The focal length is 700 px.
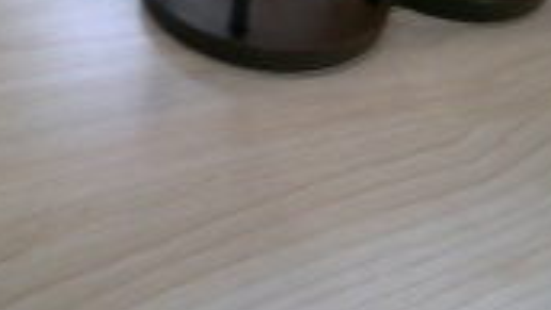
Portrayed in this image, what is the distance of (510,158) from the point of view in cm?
25.7

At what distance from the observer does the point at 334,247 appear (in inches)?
8.44

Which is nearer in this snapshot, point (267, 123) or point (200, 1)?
point (267, 123)

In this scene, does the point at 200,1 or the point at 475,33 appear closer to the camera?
the point at 200,1

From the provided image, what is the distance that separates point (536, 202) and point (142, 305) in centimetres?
13.7

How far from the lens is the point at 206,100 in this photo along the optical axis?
0.25 m

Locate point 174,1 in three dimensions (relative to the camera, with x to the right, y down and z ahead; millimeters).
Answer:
(-40, -61, 267)

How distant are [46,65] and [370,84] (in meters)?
0.12

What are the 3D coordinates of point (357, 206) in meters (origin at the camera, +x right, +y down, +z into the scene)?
(0.025, 0.016, 0.228)

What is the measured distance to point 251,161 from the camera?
0.23 meters

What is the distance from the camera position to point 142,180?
21.8cm

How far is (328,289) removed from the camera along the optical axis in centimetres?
20.3

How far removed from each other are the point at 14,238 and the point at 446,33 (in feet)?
0.66

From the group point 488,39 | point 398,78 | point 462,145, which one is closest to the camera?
point 462,145

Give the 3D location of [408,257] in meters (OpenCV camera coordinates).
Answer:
(0.039, 0.030, 0.217)

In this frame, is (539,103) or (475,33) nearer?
(539,103)

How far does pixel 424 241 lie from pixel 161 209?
0.08 metres

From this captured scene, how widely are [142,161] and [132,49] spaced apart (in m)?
0.06

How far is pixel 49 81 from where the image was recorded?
0.24m

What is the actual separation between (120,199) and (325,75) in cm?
10.0

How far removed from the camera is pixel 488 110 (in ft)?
0.90

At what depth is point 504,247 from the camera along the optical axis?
22.7cm

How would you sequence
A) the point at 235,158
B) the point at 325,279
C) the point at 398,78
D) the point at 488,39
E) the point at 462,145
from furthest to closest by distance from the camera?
the point at 488,39
the point at 398,78
the point at 462,145
the point at 235,158
the point at 325,279
